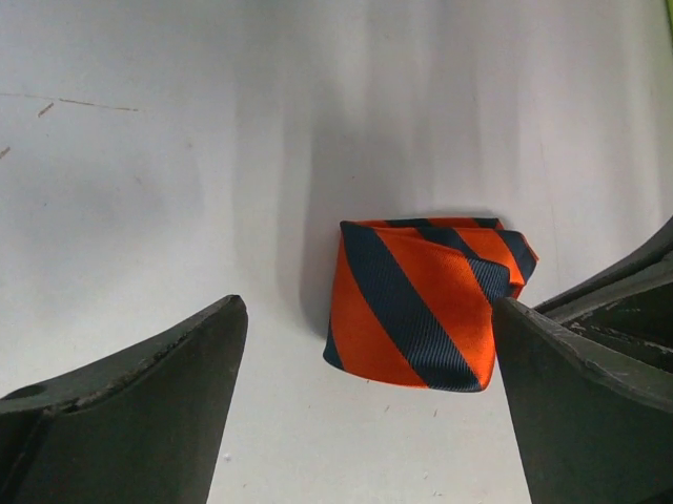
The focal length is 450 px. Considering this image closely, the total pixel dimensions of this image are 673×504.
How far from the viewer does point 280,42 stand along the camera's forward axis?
0.206m

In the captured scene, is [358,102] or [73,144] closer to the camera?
[73,144]

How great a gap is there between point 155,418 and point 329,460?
0.142 meters

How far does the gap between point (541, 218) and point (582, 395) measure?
255 millimetres

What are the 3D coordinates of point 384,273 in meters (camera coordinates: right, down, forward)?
(0.019, 0.008, 0.177)

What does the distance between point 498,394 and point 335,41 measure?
22.9 cm

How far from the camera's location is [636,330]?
162 millimetres

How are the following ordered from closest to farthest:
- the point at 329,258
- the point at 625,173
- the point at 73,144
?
1. the point at 73,144
2. the point at 329,258
3. the point at 625,173

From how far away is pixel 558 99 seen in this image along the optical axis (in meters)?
0.330

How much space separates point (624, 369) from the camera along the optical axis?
0.269 ft

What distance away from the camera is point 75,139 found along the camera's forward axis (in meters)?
0.163

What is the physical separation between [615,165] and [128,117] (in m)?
0.380

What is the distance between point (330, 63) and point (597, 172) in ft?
0.856

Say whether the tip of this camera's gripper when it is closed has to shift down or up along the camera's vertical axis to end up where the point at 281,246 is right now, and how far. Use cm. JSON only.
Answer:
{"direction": "up", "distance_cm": 2.1}

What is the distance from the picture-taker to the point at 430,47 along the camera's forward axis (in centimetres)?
25.8

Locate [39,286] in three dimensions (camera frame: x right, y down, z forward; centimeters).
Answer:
(-9.8, 1.1, 15.6)

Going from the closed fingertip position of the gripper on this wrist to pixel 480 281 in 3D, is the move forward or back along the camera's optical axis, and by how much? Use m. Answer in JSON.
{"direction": "forward", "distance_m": 0.027}

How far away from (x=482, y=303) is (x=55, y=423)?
0.483ft

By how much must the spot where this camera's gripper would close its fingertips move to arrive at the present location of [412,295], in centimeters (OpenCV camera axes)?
(2.0, -0.1, 2.5)

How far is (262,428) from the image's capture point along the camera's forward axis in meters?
0.196

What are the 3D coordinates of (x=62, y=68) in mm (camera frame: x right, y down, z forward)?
(-94, -63, 162)

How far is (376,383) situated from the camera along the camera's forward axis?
229 mm

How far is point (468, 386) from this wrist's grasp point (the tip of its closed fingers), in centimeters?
6.2

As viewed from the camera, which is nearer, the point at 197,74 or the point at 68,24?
the point at 68,24

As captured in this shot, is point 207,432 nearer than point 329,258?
Yes

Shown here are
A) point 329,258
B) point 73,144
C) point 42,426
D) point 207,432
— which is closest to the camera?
point 42,426

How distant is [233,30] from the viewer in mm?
195
